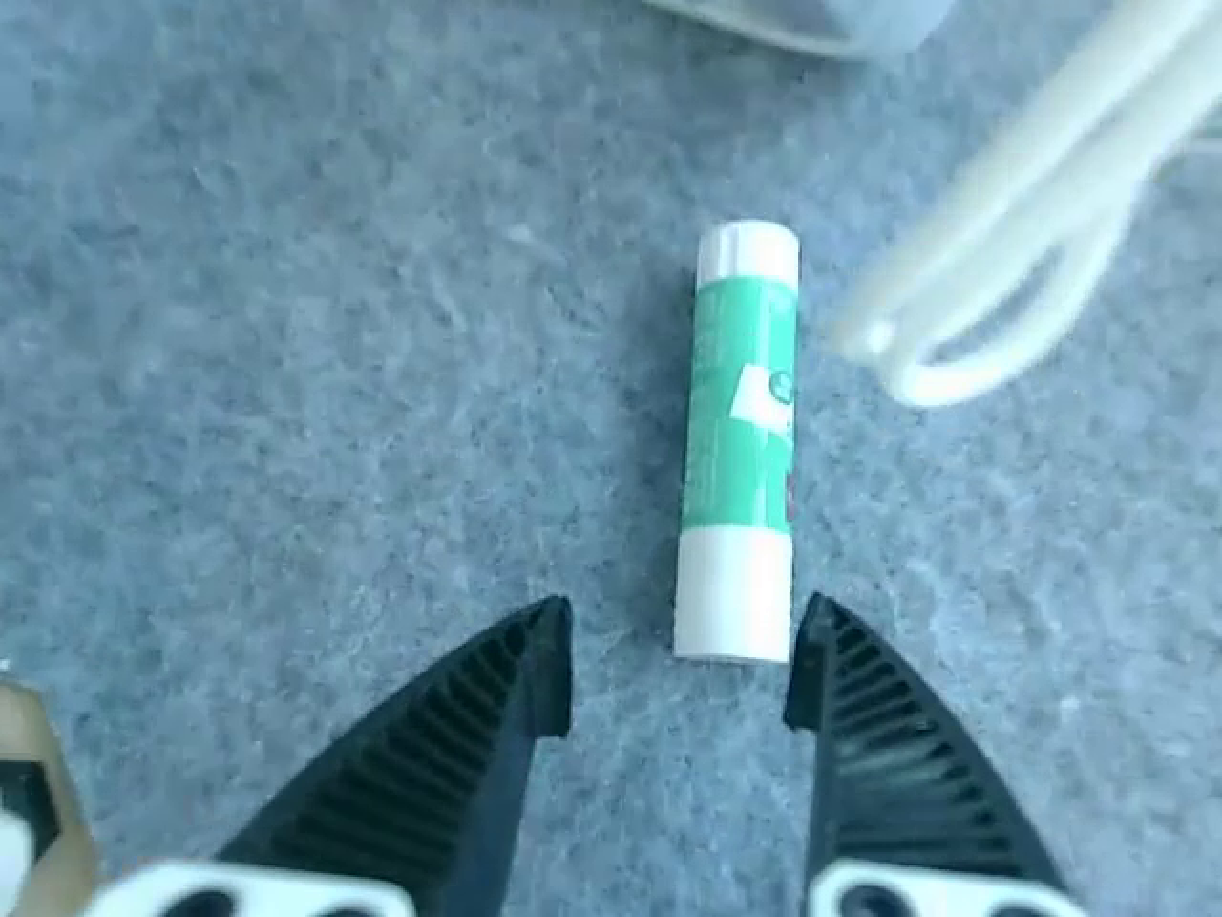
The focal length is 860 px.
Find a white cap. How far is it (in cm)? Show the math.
Pixel: (745, 247)
Edge pixels: (699, 254), (799, 256)
Span in the image = sqrt((799 - 699)**2 + (256 - 254)**2) = 100 px
Actual span ~ 1.9 cm
Distance from the camera = focal length * actual span / span in the image = 860 * 1.9 / 100 = 16.3 cm
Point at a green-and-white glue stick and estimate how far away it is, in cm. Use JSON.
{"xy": [736, 539], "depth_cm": 14.7}
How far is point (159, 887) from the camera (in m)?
0.070
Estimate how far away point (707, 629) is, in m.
0.144
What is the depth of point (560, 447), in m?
0.169
